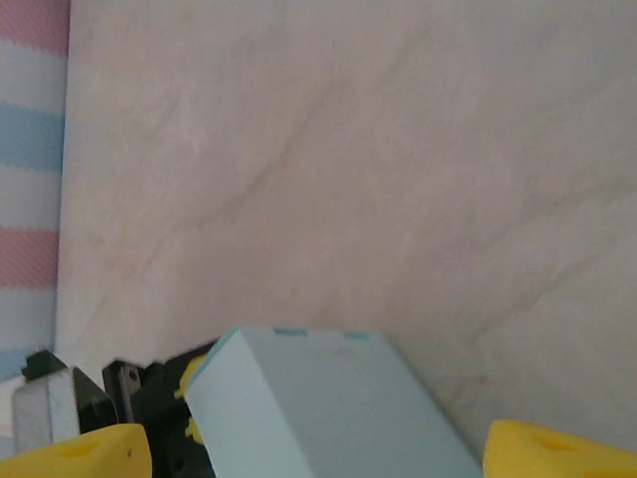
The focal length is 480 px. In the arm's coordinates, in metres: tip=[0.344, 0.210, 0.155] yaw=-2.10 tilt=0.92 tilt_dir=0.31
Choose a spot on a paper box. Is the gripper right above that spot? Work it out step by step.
Paper box: at (338, 449)
Spot straight below the gripper: (559, 376)
Gap right in the image ≈ -0.044 m
Gap up in the image ≈ -0.019 m
Image right, in the arm's axes = (cos(yaw), sin(yaw)) = (cos(-2.10), sin(-2.10)) = (-0.505, -0.863)
Image up, in the arm's axes = (-sin(yaw), cos(yaw)) = (0.863, -0.505)
Move = gap right × image right + gap up × image up = -0.044 × (-0.505, -0.863) + (-0.019) × (0.863, -0.505) = (0.006, 0.048) m
New position = tip + move = (0.344, 0.210) + (0.006, 0.048) = (0.350, 0.258) m
Distance to move = √(0.006² + 0.048²) = 0.048 m
Lined up (within 0.02 m)? 0.048 ≥ 0.02, so no
